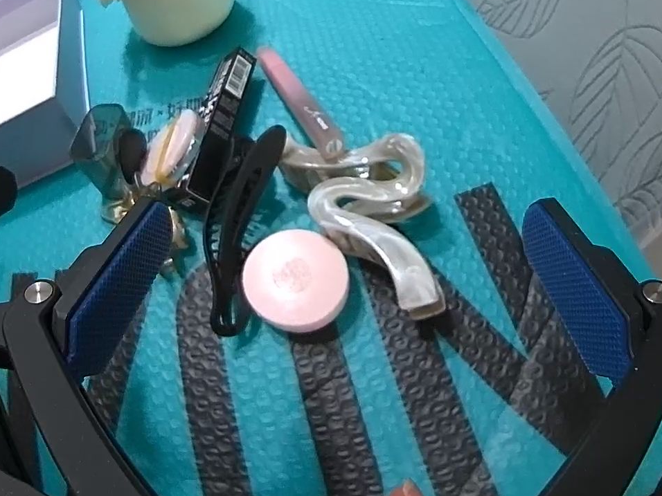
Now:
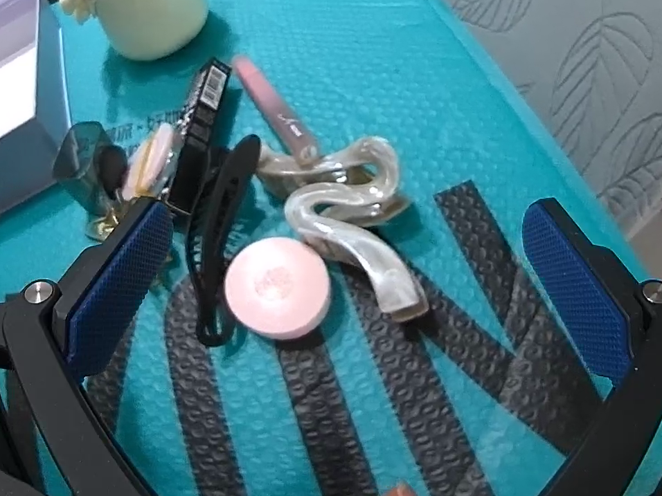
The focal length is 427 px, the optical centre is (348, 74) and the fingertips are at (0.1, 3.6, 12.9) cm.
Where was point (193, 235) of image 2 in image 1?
[211, 223]
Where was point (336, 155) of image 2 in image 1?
[361, 151]
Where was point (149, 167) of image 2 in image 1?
[169, 153]
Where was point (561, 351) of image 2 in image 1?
[571, 356]
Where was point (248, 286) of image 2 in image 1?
[265, 277]
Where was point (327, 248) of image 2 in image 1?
[348, 243]
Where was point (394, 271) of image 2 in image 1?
[415, 268]
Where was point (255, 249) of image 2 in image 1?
[274, 240]
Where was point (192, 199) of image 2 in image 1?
[213, 187]
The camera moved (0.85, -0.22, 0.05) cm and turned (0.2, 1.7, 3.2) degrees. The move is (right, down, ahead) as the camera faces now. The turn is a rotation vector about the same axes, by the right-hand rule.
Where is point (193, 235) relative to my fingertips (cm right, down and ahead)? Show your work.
Match in image 1: (211, 223)
Lens distortion: too large to triangulate
Depth ~ 20.3 cm
Right of the camera ~ -8.1 cm
Down from the camera ~ 8.5 cm
Offset = (right, down, depth) - fingertips = (-8.1, 8.5, 20.3) - (0.1, 3.6, 12.9) = (-8.2, 4.9, 7.4) cm
If I closed now, would that point be between the fingertips? no
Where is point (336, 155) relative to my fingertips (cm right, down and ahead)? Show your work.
Match in image 1: (361, 151)
Lens distortion: small
Without the rotation = (361, 151) rotated by (-0.2, -1.7, -3.2) degrees = (353, 152)
Disparity in x = 353 - 336 = 17 px
Pixels from centre = 353 - 348 = 5 px
Depth = (focal length * move right - pixels from centre * move ahead) / disparity = (427 * 0.85 - 5 * 0.05) / 17 = (362.95 - 0.25) / 17 = 362.7 / 17 = 21.3 cm
Right of the camera = (x - centre x) * depth / focal length = (336 - 348) * 21.3 / 427 = -0.6 cm
Down from the camera = (y - centre y) * depth / focal length = (155 - 74) * 21.3 / 427 = 4.0 cm
Offset = (right, down, depth) - fingertips = (-0.6, 4.0, 21.3) - (0.1, 3.6, 12.9) = (-0.7, 0.4, 8.4) cm
If I closed now, would that point be between the fingertips? no
